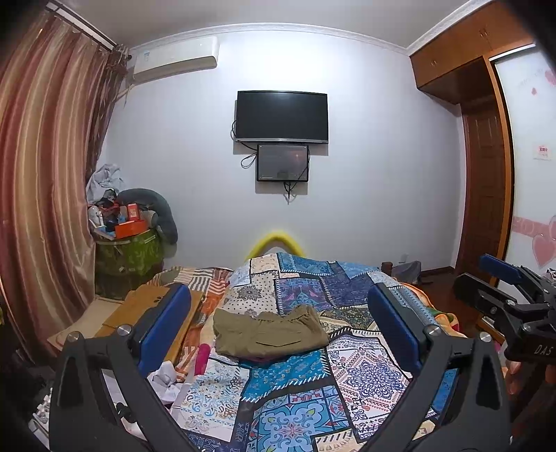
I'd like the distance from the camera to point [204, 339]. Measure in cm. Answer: Around 54.1 centimetres.
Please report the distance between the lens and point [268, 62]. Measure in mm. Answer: Approximately 1476 millimetres.
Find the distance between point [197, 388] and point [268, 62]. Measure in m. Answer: Around 2.110 metres.
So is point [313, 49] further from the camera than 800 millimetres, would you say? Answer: Yes
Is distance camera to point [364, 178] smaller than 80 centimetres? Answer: No
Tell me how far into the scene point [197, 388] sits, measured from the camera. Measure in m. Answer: Roughly 0.338 metres from the viewpoint.
